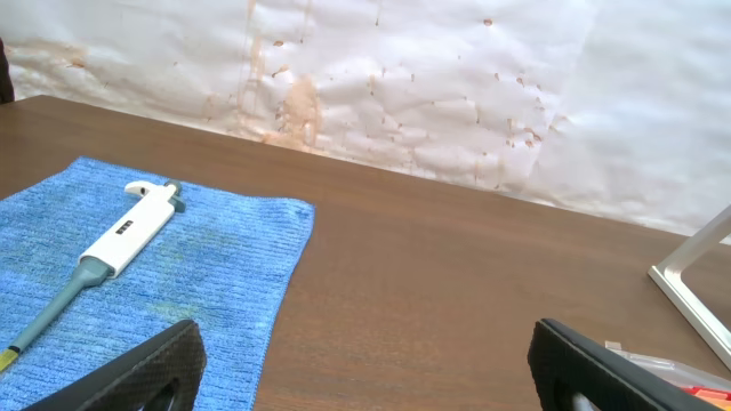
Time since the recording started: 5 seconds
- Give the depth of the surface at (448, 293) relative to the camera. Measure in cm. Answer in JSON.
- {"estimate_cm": 38.8}
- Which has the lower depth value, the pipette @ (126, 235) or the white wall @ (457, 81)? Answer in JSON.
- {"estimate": "pipette"}
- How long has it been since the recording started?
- It has been 5 seconds since the recording started.
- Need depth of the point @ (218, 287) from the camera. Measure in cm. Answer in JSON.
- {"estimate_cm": 32.8}
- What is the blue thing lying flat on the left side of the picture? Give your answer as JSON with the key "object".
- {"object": "cloth towel"}
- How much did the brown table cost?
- Can't tell from the photo.
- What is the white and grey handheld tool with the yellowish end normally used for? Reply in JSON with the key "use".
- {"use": "measuring and transferring small volumes of liquid"}
